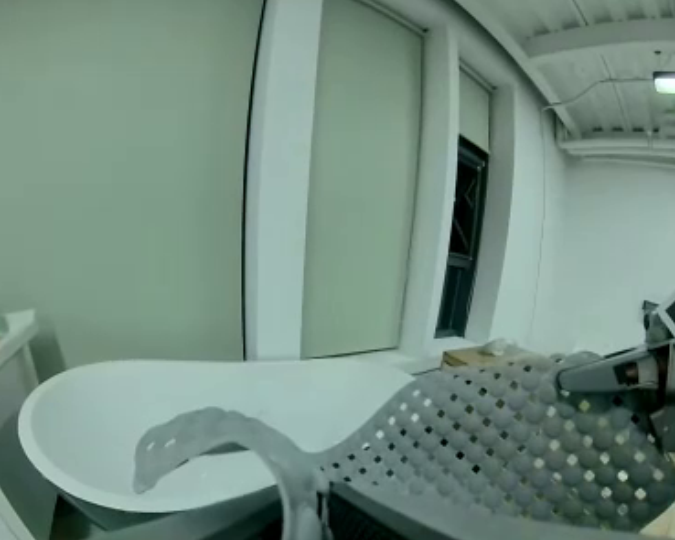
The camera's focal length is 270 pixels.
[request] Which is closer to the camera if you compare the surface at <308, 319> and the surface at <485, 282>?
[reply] The surface at <308, 319>.
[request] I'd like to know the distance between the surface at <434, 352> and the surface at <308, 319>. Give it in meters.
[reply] 0.751 m.
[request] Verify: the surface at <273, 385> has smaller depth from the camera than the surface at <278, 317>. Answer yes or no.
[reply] Yes.
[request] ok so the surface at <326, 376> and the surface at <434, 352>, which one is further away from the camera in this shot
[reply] The surface at <434, 352>.
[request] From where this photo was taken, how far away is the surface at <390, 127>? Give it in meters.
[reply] 1.321 m.
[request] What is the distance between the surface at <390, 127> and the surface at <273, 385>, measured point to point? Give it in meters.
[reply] 1.256 m.
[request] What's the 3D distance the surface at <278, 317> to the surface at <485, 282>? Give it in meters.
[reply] 1.383 m.
